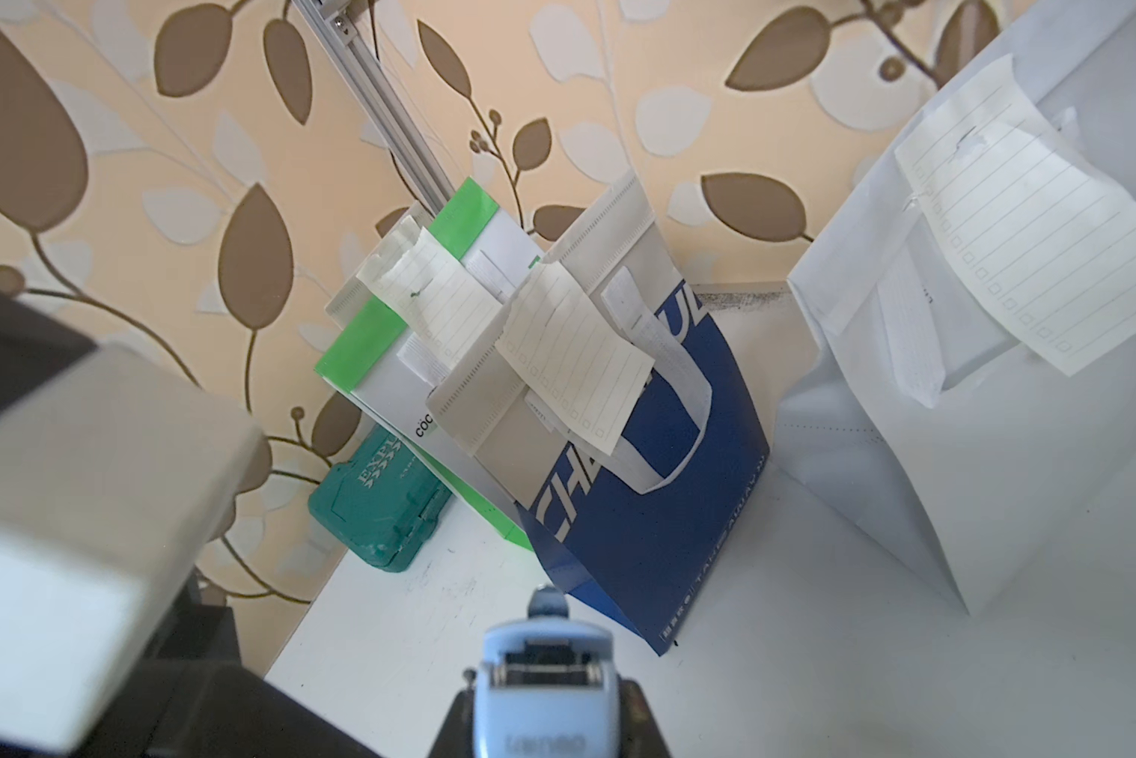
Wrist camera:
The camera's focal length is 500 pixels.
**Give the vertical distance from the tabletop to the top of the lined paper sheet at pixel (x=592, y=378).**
around 25.5 centimetres

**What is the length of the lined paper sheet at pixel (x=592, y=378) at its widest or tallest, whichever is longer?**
around 10.0 centimetres

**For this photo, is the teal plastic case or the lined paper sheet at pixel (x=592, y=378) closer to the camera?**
the lined paper sheet

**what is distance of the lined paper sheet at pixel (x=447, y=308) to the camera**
around 40.7 centimetres

